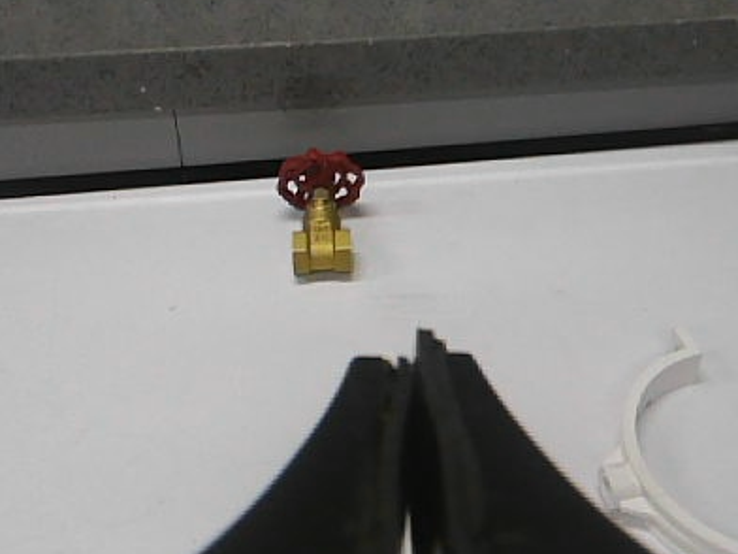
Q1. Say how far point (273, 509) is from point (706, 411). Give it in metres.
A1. Around 0.399 metres.

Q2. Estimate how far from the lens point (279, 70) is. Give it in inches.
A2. Depth: 21.6 inches.

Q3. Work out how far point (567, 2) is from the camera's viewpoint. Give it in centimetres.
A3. Approximately 56.8 centimetres.

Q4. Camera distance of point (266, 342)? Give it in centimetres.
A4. Somewhere near 49.0 centimetres.

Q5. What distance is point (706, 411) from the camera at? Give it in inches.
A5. The camera is 17.4 inches from point (706, 411).

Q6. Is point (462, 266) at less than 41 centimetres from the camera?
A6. No

